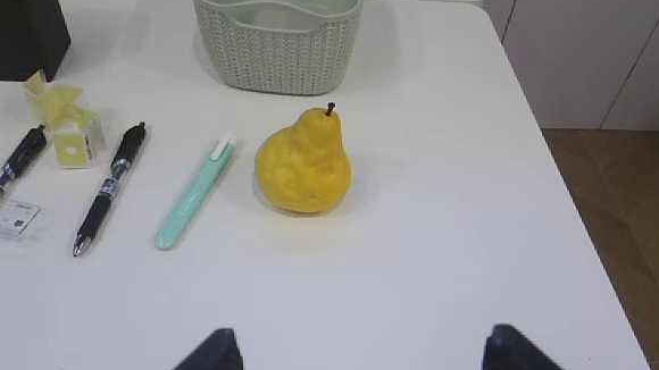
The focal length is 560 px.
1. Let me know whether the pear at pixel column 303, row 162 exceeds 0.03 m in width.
yes
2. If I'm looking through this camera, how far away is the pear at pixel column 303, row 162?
40.6 cm
